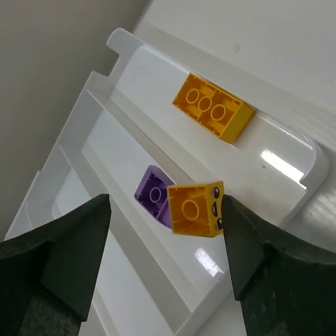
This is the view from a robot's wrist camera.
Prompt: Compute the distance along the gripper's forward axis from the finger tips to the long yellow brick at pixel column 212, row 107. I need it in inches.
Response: 3.7 in in the pointing direction.

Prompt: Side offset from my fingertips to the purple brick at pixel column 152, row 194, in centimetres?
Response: Maybe 1.4 cm left.

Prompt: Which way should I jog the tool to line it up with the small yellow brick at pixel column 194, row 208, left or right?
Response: Easy: right.

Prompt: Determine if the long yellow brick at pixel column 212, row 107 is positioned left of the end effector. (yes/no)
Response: no

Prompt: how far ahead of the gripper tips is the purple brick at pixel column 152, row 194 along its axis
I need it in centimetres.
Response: Estimated 5.4 cm.

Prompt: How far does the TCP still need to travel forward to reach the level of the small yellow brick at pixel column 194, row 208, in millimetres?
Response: Around 7 mm to go.

